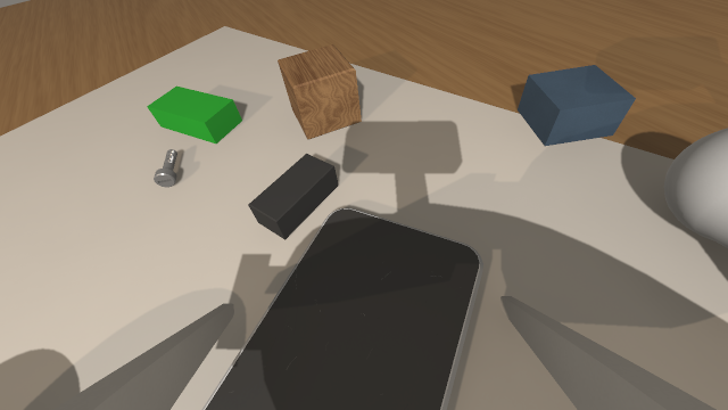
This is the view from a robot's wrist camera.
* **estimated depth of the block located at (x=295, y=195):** 163 mm
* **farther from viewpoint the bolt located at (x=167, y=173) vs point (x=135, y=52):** point (x=135, y=52)
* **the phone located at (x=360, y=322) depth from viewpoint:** 128 mm
